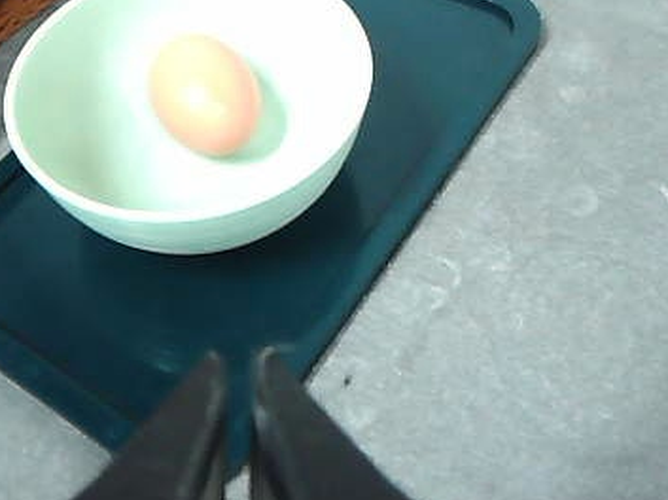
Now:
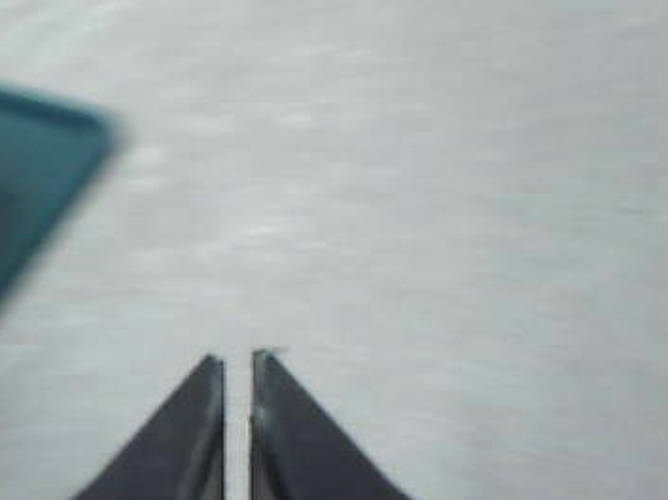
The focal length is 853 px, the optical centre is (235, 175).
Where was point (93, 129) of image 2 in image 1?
[516, 20]
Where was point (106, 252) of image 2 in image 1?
[531, 180]
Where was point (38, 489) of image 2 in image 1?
[465, 468]
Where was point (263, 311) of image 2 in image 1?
out of view
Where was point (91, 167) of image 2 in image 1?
[512, 68]
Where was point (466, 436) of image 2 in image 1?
out of view
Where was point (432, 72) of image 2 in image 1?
out of view
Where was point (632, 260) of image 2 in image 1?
out of view
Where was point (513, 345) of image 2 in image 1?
out of view
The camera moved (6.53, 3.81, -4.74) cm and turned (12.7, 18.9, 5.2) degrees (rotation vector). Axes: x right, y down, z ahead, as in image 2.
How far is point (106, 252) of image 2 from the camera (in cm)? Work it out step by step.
Match in image 1: (531, 180)
Lens distortion: small
Without the rotation = (531, 180) rotated by (-12.7, -18.9, -5.2) degrees = (249, 354)
Shift in x = 249 - 106 = 143 px
Pixels from centre = 249 - 235 = 14 px
Depth = (focal length · move right - pixels from centre · move ahead) / shift = (853 · 6.53 - 14 · (-4.74)) / 143 = (5570.09 - (-66.36)) / 143 = 5636.45 / 143 = 39.4 cm
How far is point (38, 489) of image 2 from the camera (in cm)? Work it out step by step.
Match in image 1: (465, 468)
Lens distortion: small
Without the rotation = (465, 468) rotated by (-12.7, -18.9, -5.2) degrees = (222, 673)
Shift in x = 222 - 38 = 184 px
Pixels from centre = 222 - 235 = -13 px
Depth = (focal length · move right - pixels from centre · move ahead) / shift = (853 · 6.53 - (-13) · (-4.74)) / 184 = (5570.09 - 61.62) / 184 = 5508.47 / 184 = 29.9 cm
